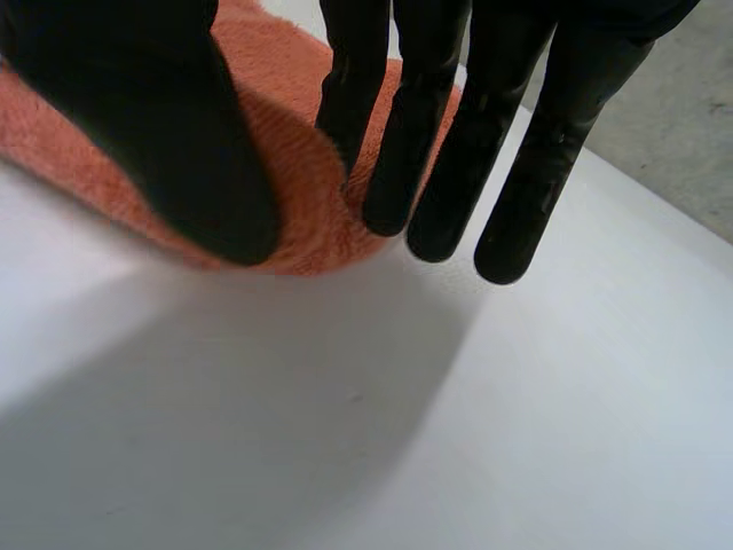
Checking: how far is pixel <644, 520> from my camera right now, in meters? Its depth is about 0.148 m.
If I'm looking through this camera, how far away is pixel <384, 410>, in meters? 0.130 m or so.
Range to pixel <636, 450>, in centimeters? Around 17.1 cm.
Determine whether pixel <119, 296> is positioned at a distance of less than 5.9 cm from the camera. No
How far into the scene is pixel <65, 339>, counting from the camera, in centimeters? Roughly 10.6 cm.
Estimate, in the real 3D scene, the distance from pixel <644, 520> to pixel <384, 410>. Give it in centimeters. approx 9.9 cm
